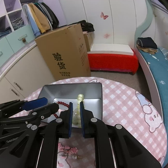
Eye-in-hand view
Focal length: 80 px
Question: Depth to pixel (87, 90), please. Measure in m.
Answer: approximately 0.185 meters

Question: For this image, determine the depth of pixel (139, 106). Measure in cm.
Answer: approximately 17.3 centimeters

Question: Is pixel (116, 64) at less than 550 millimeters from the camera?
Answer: no

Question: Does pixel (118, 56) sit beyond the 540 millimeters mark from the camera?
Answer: yes

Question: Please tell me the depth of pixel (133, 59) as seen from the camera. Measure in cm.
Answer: approximately 94.2 centimeters

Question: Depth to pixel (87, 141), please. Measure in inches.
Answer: approximately 5.7 inches

